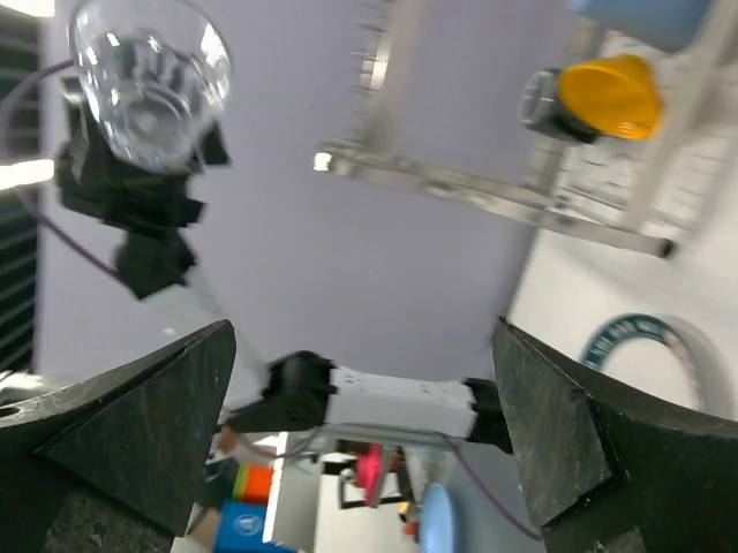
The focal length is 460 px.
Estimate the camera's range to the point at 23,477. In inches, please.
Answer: The camera is 2.5 in from the point at 23,477.
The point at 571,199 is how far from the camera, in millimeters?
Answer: It's 741 mm away.
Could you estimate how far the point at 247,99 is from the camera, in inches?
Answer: Its depth is about 29.3 in.
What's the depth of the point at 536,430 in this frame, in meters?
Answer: Looks like 0.106 m.
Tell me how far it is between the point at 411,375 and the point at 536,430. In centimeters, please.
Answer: About 86.8 cm.
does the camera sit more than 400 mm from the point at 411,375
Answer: Yes
